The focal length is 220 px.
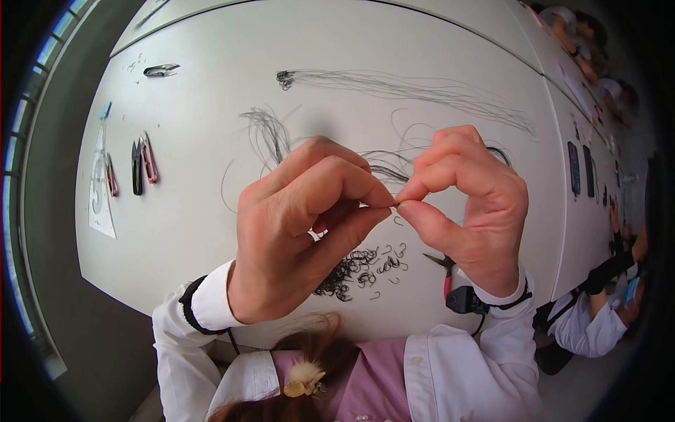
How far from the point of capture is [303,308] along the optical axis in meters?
0.257

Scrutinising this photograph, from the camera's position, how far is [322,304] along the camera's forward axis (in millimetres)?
257

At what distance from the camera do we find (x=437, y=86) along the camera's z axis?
26.7 centimetres

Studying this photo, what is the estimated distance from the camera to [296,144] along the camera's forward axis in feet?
0.842

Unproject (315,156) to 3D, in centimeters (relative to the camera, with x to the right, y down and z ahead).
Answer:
(-0.9, -2.4, 10.2)

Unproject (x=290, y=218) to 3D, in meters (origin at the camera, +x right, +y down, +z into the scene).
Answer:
(-0.018, 0.005, 0.086)

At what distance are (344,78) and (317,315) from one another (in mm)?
318

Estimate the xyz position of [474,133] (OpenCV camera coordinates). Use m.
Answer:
(0.097, -0.050, 0.120)

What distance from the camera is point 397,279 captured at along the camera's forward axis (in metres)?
0.264

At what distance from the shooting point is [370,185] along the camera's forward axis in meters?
0.101

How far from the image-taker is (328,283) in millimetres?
256

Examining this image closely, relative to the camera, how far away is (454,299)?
0.209m

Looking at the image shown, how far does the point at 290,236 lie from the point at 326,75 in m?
0.253

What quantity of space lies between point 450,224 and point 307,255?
3.02 inches

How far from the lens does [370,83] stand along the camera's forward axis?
25.9 centimetres
